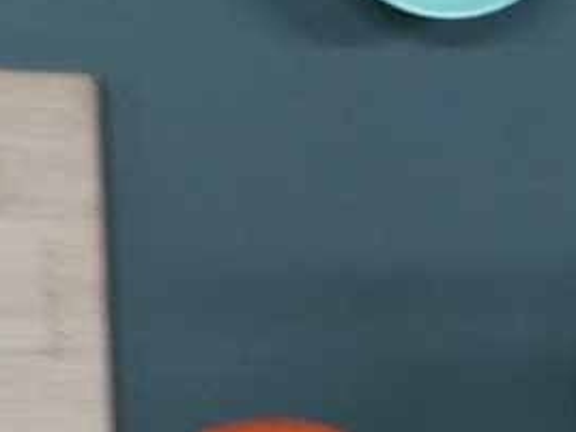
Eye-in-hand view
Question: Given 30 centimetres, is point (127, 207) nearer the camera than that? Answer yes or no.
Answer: no

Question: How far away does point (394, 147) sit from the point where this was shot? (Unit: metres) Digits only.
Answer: 0.480

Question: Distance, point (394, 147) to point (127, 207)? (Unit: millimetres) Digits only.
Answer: 152

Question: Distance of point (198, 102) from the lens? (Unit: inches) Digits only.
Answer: 18.1

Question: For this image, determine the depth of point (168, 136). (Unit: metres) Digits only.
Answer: 0.462

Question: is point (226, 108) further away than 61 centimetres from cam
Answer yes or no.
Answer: no

